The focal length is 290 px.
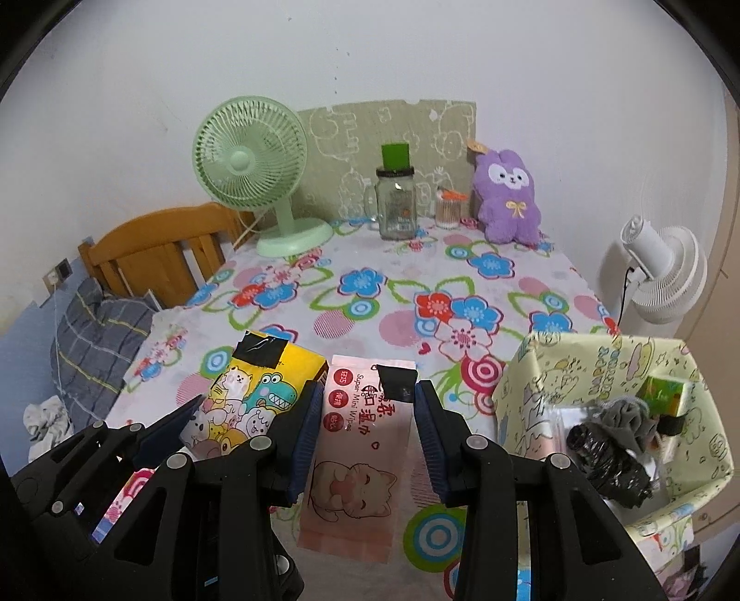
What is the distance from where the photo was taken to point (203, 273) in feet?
2.58

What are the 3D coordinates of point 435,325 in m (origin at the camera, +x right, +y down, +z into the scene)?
(0.085, 0.010, 0.348)

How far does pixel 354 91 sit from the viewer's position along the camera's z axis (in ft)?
1.57

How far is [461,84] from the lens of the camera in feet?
1.43

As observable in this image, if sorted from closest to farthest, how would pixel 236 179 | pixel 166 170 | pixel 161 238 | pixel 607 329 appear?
pixel 607 329 → pixel 236 179 → pixel 166 170 → pixel 161 238

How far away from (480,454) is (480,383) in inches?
8.68

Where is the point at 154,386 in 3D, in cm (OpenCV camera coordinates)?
(-29.2, 9.6, 30.2)

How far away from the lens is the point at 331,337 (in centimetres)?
35.0

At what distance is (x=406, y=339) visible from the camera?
1.097ft

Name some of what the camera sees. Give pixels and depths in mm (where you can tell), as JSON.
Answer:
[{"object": "purple plush toy", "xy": [509, 199], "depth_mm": 474}, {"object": "yellow tissue pack", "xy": [259, 389], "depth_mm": 122}, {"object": "white fan", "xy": [666, 278]}, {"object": "paper-covered box", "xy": [523, 370], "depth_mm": 175}]

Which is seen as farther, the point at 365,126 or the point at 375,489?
the point at 365,126

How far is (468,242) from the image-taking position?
520mm

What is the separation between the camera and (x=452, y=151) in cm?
54.3

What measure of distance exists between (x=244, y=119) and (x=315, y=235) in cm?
28.6

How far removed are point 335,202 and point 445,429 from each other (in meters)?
0.66

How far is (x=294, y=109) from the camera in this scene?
51.1 cm

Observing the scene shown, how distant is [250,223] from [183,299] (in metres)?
0.43

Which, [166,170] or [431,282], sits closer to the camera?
[431,282]
